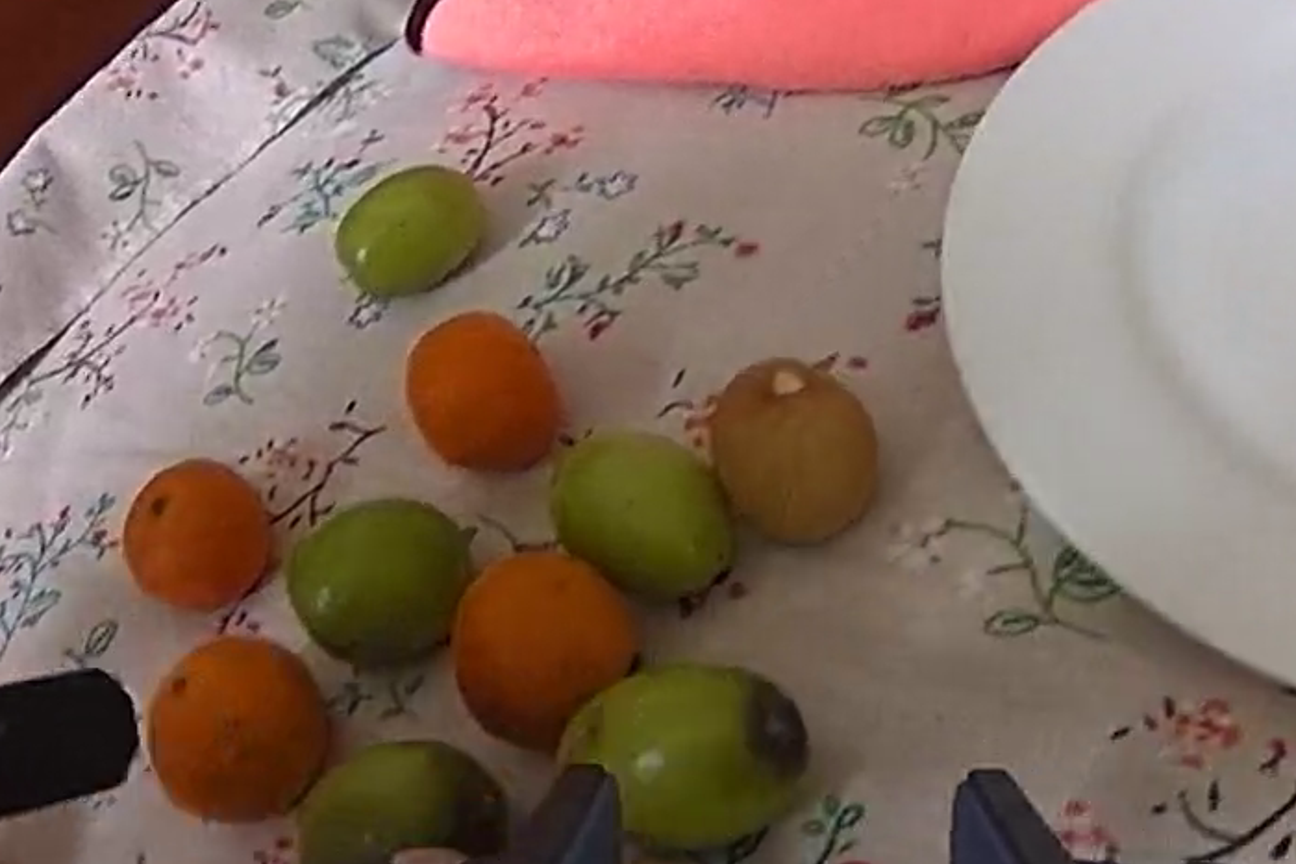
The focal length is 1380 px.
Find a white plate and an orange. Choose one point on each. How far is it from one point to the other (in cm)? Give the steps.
White plate: at (1261, 339), depth ≈ 22.9 cm
Orange: at (541, 631), depth ≈ 21.2 cm
Gap in the image plane ≈ 13.0 cm
Depth gap = 22.9 − 21.2 = 1.7 cm
Straight-line distance = √(gap in the image plane² + depth gap²) = √(13.0² + 1.7²) = 13.1 cm
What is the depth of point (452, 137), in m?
0.362
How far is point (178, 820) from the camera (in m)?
0.245
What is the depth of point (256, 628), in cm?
27.1
